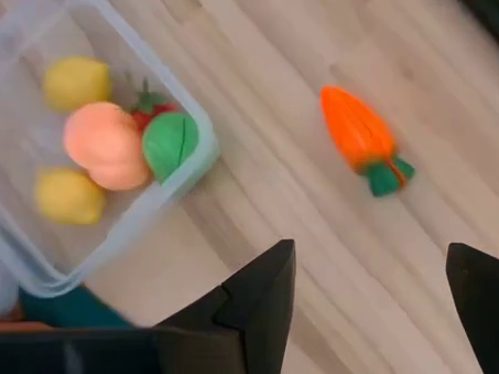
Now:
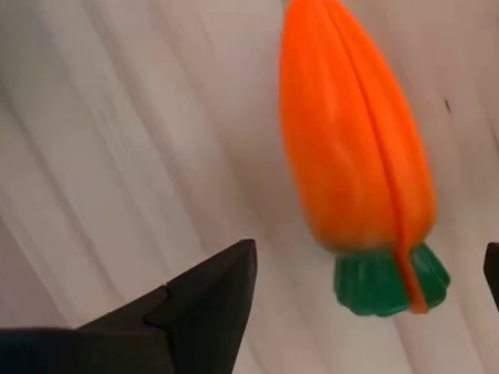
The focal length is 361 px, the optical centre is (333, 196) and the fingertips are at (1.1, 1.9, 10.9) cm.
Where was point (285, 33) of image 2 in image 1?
[323, 104]
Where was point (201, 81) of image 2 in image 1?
[295, 135]
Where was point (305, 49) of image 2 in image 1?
[332, 106]
